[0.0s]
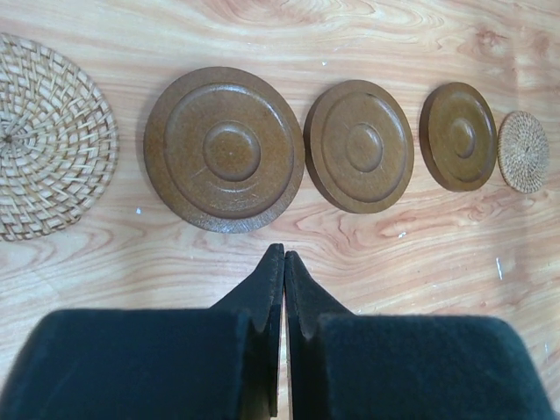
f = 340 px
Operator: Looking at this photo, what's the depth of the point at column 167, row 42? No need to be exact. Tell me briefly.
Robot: Maybe 22 cm.
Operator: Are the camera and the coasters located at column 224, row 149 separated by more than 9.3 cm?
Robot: Yes.
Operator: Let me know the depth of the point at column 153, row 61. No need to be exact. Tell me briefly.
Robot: Approximately 22 cm.
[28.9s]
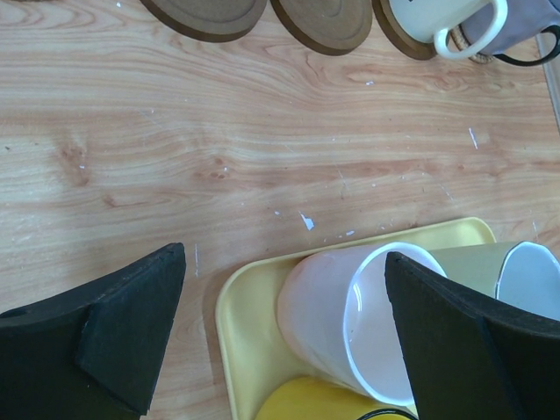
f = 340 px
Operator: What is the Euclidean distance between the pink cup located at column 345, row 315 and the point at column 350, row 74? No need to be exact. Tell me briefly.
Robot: Somewhere around 24 cm.
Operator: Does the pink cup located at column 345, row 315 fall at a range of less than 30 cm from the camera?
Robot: Yes.
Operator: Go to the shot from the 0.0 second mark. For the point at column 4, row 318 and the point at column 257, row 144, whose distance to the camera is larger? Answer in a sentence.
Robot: The point at column 257, row 144 is further away.
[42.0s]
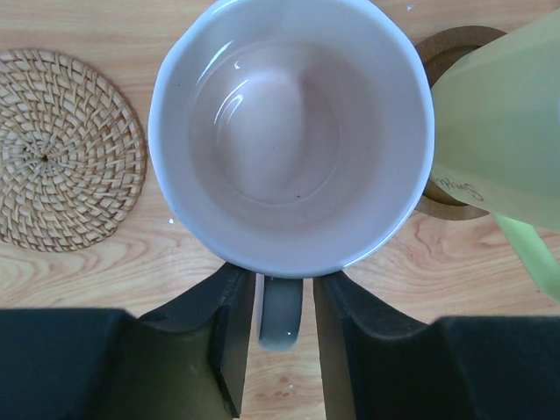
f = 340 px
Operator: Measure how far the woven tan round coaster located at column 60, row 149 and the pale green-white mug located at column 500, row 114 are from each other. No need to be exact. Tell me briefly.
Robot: Estimated: 20 cm.
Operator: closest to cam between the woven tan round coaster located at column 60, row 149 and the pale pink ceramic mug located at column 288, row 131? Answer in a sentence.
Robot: It's the pale pink ceramic mug.
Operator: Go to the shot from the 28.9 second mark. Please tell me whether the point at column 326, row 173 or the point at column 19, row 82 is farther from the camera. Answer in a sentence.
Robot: It would be the point at column 326, row 173.
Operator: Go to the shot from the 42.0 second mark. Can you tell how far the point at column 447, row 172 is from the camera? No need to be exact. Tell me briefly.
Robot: Roughly 15 cm.
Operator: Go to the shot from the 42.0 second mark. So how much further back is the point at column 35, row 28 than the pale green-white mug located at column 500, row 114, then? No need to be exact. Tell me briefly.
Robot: 7 cm.
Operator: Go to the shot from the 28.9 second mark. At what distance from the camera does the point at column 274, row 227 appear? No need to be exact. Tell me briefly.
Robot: Estimated at 26 cm.
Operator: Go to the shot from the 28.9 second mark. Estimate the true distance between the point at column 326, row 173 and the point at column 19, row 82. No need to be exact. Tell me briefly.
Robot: Approximately 22 cm.
